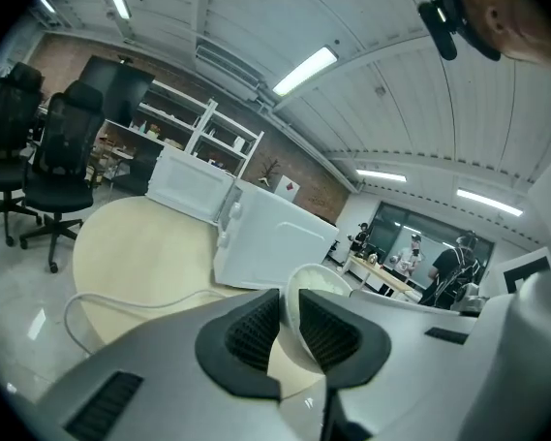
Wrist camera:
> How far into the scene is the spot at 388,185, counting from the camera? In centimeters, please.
346 cm
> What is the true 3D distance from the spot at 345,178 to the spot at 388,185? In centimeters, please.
131 cm
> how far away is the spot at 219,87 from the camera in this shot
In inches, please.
89 in
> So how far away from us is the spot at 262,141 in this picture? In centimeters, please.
311 cm
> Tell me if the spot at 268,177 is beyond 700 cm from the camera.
no
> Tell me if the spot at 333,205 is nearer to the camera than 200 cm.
no
